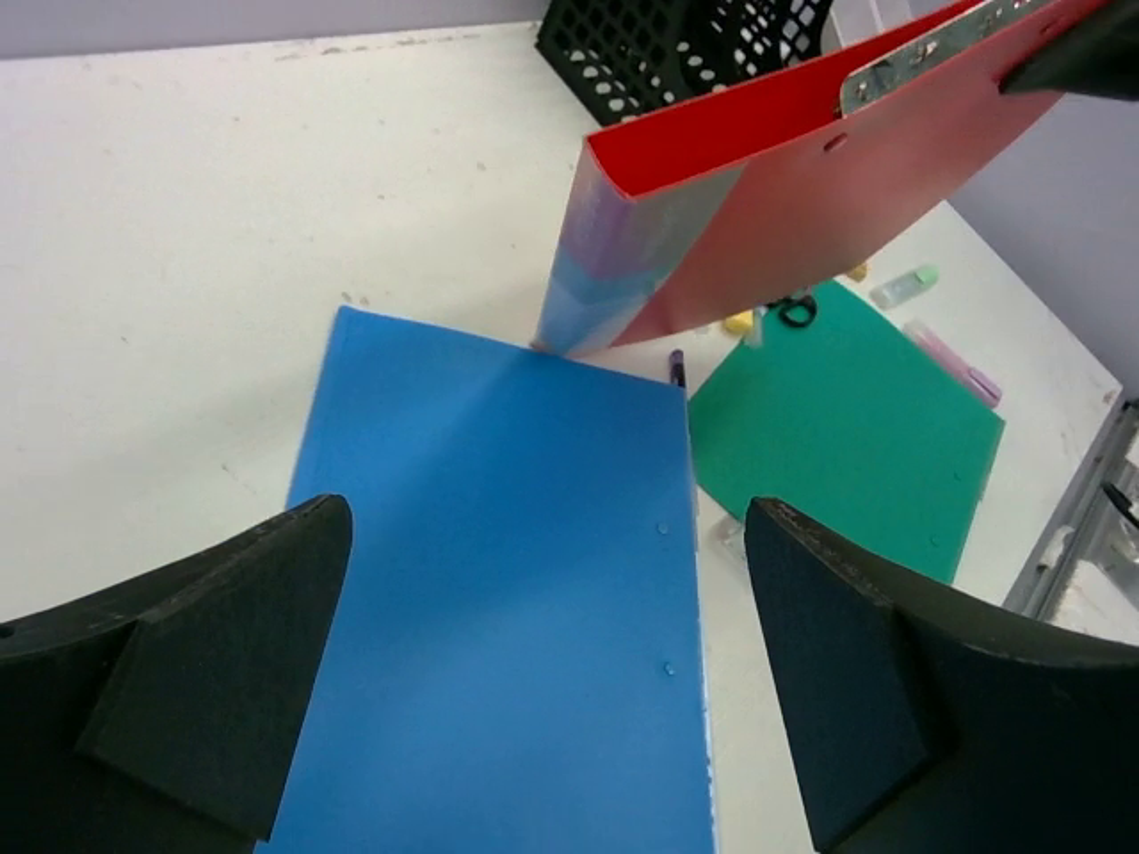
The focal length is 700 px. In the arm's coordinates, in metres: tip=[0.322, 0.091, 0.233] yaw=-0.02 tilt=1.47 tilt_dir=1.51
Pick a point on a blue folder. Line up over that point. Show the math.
Blue folder: at (509, 586)
Where the gripper would land: (370, 719)
Offset right in the image: about 0.066 m
Offset up in the image: about 0.075 m
Image right, in the arm's axes = (cos(yaw), sin(yaw)) = (cos(-0.02), sin(-0.02)) = (1.000, -0.020)
Image up, in the arm's axes = (-sin(yaw), cos(yaw)) = (0.020, 1.000)
Move = offset right * image right + offset up * image up = 0.066 * (1.000, -0.020) + 0.075 * (0.020, 1.000) = (0.068, 0.074) m
New position = tip + move = (0.322, 0.091) + (0.068, 0.074) = (0.390, 0.165) m
Distance to move = sqrt(0.068^2 + 0.074^2) = 0.100 m
Lined up already (within 0.02 m)? 0.100 >= 0.02, so no
